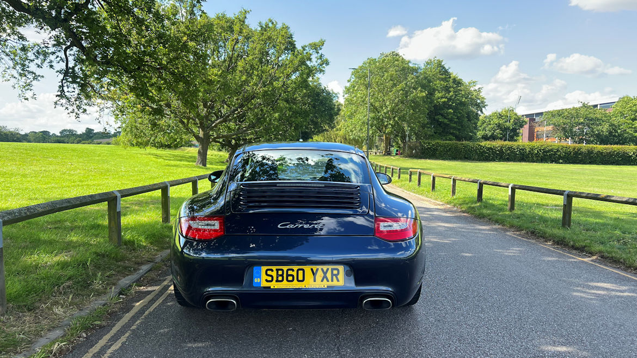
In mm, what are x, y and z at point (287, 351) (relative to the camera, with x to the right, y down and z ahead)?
(-213, 1195, 2525)

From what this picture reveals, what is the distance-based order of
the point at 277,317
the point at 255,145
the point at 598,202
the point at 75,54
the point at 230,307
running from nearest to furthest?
the point at 230,307, the point at 277,317, the point at 255,145, the point at 75,54, the point at 598,202

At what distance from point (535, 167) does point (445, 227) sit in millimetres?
37677

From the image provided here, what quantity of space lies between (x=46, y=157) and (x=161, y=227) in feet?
80.8

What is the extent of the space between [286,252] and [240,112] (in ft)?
89.0

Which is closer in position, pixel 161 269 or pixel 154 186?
pixel 161 269

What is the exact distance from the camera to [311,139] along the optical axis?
164ft

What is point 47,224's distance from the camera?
6.40 m

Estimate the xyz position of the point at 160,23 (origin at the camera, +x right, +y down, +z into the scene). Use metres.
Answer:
(-5.03, -4.96, 11.67)

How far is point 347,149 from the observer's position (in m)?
3.78

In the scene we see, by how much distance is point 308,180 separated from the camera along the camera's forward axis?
124 inches

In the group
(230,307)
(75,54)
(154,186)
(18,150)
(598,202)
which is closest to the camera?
(230,307)

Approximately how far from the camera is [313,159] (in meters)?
3.55

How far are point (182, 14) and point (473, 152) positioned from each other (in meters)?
39.2

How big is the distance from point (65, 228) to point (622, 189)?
22054 millimetres

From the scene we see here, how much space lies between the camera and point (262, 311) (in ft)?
10.7

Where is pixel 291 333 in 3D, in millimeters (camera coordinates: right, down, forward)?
(-211, 1187, 2811)

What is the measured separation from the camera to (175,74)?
11.6m

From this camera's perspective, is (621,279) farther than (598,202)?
No

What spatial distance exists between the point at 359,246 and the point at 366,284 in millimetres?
271

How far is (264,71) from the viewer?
27516 mm

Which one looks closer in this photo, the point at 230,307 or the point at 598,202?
the point at 230,307

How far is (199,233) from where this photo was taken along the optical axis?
8.70ft
